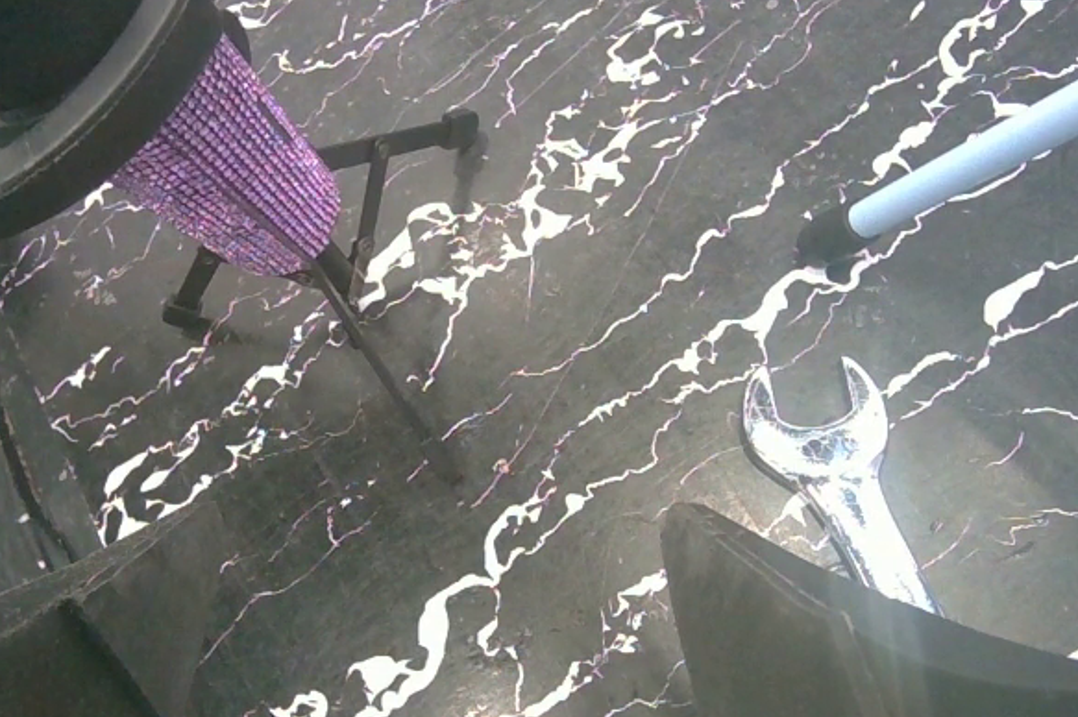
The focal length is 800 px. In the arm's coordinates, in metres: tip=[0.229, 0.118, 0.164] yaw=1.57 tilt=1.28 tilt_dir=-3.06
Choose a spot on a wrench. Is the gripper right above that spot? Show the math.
Wrench: pixel (821, 459)
Where the gripper would land: (565, 627)
Offset right in the picture ~ 0.093 m
Offset up in the picture ~ 0.050 m
Picture right, in the arm's axes = (cos(yaw), sin(yaw)) = (cos(1.57), sin(1.57)) = (0.001, 1.000)
Picture up, in the arm's axes = (-sin(yaw), cos(yaw)) = (-1.000, 0.001)
Move = offset right * picture right + offset up * picture up = 0.093 * (0.001, 1.000) + 0.050 * (-1.000, 0.001) = (-0.050, 0.093) m
Target = tip + move = (0.229, 0.118) + (-0.050, 0.093) = (0.179, 0.211) m
Distance to move = sqrt((-0.050)**2 + 0.093**2) = 0.106 m
Lined up (within 0.02 m)? 0.106 >= 0.02, so no
